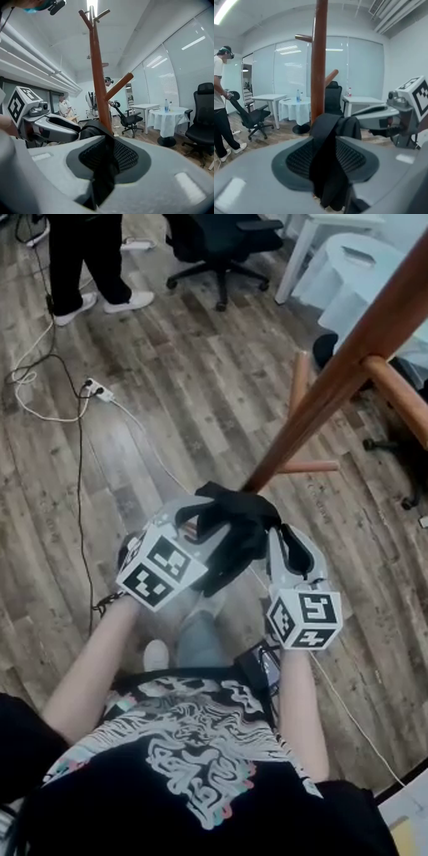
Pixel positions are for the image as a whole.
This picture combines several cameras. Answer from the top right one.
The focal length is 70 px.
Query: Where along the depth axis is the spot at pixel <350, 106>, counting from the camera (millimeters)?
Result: 1335 mm
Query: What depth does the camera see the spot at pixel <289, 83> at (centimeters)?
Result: 194.5 cm
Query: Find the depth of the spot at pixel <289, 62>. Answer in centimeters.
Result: 177.2 cm
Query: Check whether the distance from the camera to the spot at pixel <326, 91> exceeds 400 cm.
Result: no
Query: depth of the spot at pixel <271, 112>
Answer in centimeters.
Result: 227.2 cm
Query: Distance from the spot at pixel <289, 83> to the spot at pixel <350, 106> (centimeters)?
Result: 173.4 cm
